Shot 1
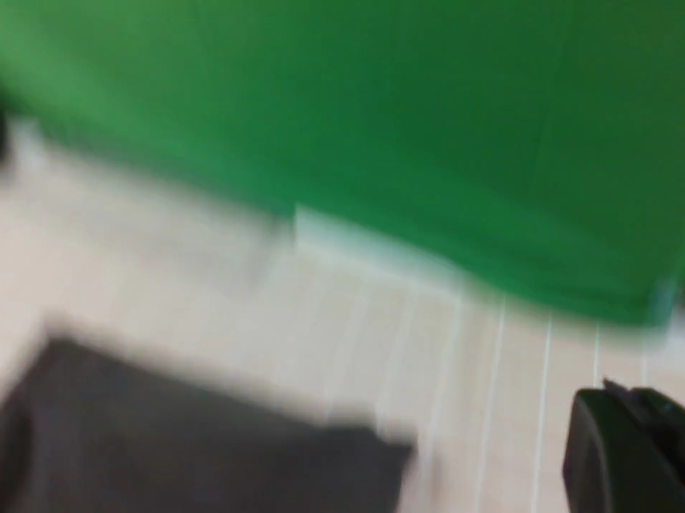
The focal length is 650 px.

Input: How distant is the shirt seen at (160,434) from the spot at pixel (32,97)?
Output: about 15.6 inches
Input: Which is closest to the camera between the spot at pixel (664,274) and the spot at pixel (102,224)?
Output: the spot at pixel (664,274)
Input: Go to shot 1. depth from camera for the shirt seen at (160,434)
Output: about 20.9 inches
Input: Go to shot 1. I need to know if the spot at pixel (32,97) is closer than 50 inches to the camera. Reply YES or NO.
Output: YES
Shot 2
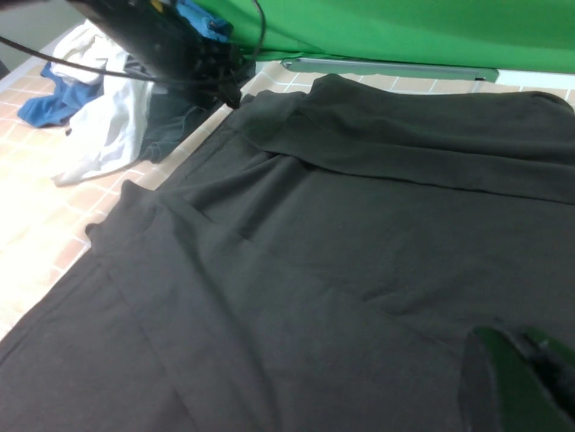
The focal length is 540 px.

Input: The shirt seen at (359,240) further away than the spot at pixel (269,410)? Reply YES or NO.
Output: YES
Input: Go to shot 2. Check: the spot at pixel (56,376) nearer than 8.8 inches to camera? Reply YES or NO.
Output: NO
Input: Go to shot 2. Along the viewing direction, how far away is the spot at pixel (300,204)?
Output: about 21.7 inches
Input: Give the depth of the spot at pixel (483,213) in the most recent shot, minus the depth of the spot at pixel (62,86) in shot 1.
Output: -7.2 inches
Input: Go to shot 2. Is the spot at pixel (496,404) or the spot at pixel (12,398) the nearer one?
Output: the spot at pixel (496,404)
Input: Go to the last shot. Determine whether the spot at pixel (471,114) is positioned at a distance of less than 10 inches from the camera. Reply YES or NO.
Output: NO
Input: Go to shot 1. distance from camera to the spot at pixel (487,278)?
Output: about 25.6 inches
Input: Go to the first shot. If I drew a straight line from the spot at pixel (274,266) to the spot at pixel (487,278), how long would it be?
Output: about 8.5 inches
